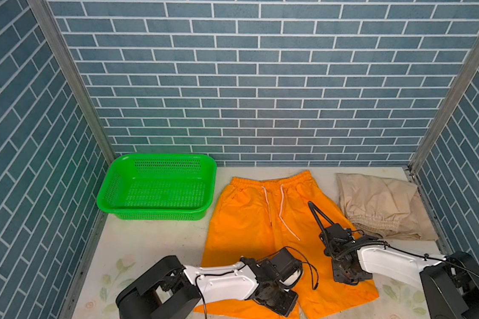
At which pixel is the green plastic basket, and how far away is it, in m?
(142, 187), 1.182 m
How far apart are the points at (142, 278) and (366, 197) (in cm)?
83.2
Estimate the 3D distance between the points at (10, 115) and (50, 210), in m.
0.271
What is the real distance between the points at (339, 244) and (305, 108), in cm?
52.4
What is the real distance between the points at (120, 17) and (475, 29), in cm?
99.6
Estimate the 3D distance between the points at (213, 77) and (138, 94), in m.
0.264
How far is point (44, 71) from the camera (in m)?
0.863
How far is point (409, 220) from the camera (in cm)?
107.1
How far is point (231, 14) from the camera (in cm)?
85.1
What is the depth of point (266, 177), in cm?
122.6
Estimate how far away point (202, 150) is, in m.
1.222
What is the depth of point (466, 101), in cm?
98.8
